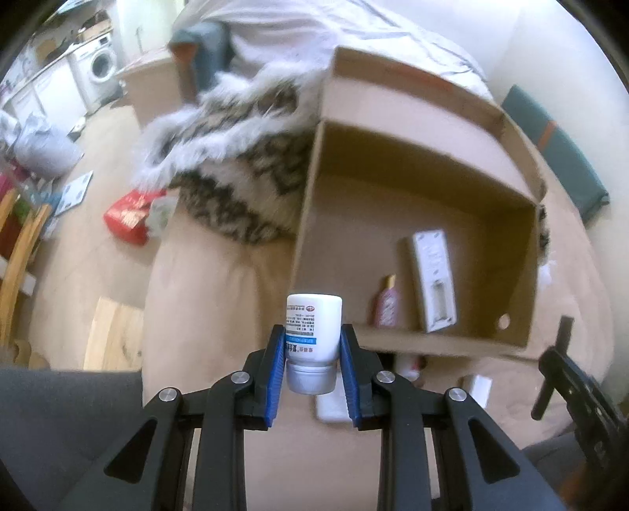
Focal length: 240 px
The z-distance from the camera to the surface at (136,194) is 77.0 centimetres.
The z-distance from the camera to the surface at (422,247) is 26.8 centimetres.
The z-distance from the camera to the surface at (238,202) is 26.5 centimetres.
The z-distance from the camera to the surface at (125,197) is 74.6 centimetres.
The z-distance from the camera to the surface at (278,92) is 24.1 centimetres.
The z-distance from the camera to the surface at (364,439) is 21.3 centimetres.
